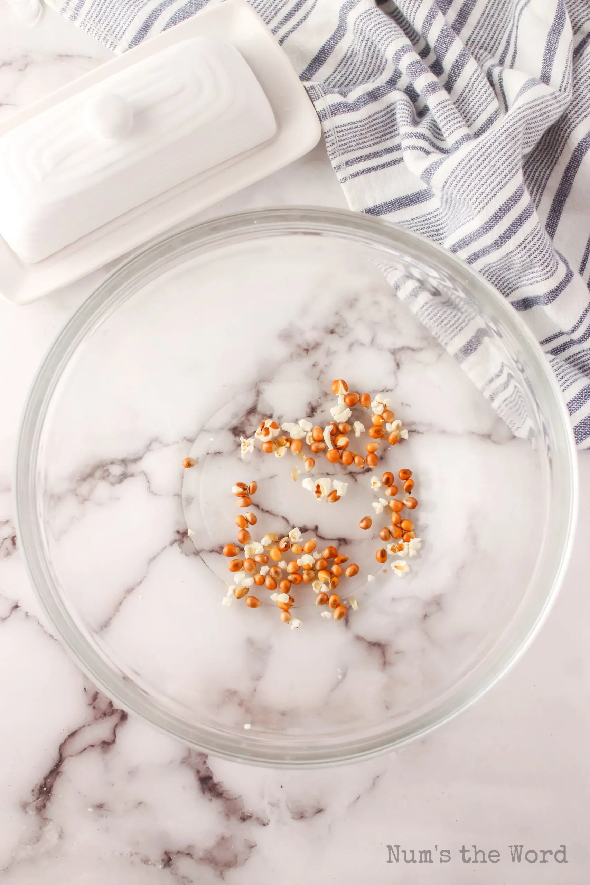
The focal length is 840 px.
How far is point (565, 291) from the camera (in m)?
0.393
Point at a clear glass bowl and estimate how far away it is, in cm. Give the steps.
Pixel: (282, 363)
Edges: (21, 456), (574, 509)
Size in the image = sqrt((574 - 21)^2 + (509 - 456)^2) = 556 px
Real size ≈ 27.9 cm
Depth = focal length * real size / size in the image = 840 * 27.9 / 556 = 42.2 cm
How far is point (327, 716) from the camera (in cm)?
41.5
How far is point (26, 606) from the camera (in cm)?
42.1
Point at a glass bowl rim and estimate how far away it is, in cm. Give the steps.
Pixel: (117, 295)
Edges: (254, 764), (293, 206)
Size in the image = sqrt((293 - 254)^2 + (764 - 206)^2) = 559 px
Real size ≈ 26.1 cm
Depth = focal length * real size / size in the image = 840 * 26.1 / 559 = 39.2 cm
